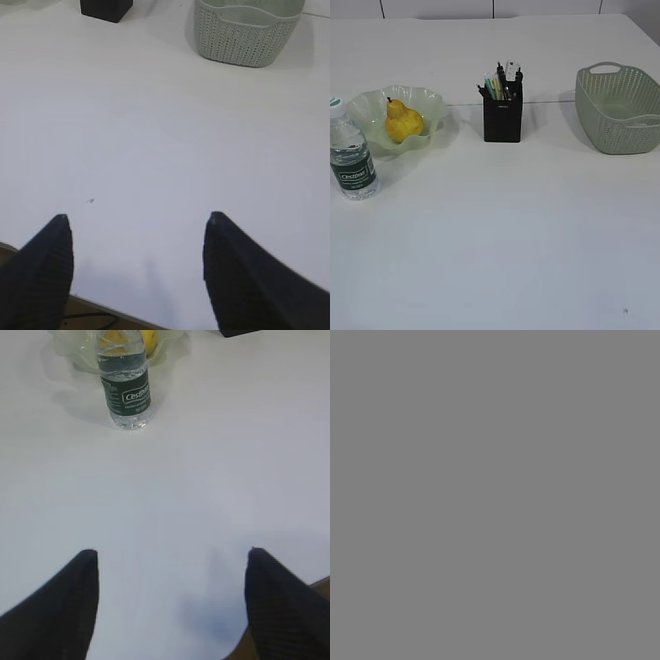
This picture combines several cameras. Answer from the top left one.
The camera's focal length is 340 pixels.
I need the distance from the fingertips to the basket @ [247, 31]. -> 42.9 centimetres
